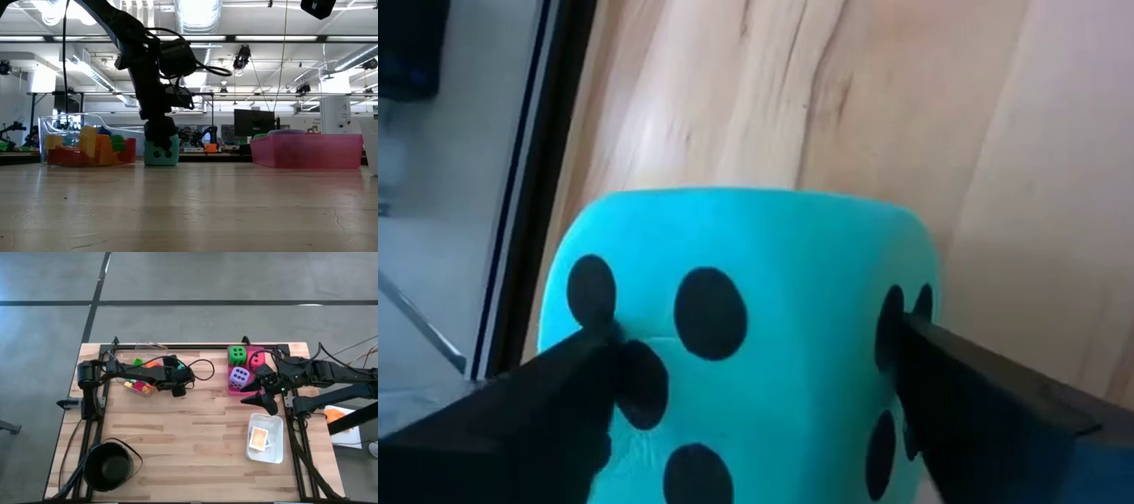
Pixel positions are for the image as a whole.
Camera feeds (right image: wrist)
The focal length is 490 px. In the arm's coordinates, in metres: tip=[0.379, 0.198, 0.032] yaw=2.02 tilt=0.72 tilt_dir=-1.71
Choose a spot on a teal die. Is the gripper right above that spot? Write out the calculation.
Teal die: pixel (741, 275)
Spot straight below the gripper: (759, 334)
Error right in the picture ≈ 0.012 m (measured in the arm's xy plane; from this camera angle, the point appears left of the landing spot)
Error up in the picture ≈ 0.014 m
Picture right, in the arm's axes = (cos(yaw), sin(yaw)) = (cos(2.02), sin(2.02)) = (-0.434, 0.901)
Picture up, in the arm's axes = (-sin(yaw), cos(yaw)) = (-0.901, -0.434)
Move = error right · picture right + error up · picture up = 0.012 · (-0.434, 0.901) + 0.014 · (-0.901, -0.434) = (-0.018, 0.005) m
Target = tip + move = (0.379, 0.198) + (-0.018, 0.005) = (0.361, 0.203) m
Distance to move = √((-0.018)² + 0.005²) = 0.019 m
Lined up (within 0.02 m)? 0.019 < 0.02, so yes
